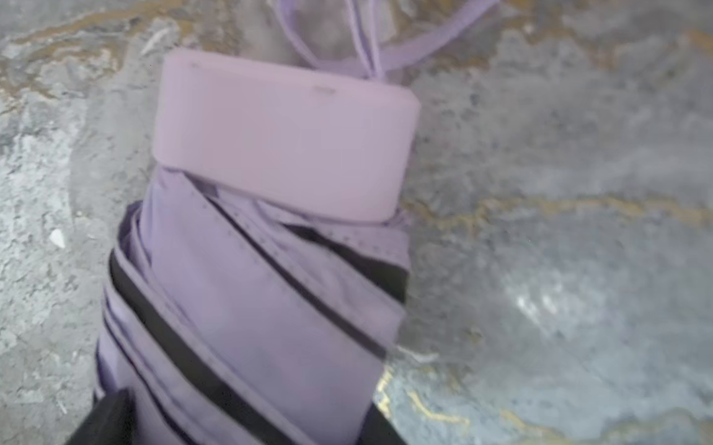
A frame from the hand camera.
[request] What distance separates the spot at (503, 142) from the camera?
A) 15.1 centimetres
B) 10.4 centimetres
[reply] B)
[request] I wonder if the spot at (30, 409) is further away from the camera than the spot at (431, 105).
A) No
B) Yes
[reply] B)
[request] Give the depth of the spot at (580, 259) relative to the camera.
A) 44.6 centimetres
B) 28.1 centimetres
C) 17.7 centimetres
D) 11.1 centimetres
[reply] D)
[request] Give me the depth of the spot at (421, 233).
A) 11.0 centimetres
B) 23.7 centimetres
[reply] A)
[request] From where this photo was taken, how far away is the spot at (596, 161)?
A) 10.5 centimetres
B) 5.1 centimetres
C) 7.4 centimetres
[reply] A)
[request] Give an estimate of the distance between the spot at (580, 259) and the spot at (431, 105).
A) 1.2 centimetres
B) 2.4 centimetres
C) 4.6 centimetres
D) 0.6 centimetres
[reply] C)
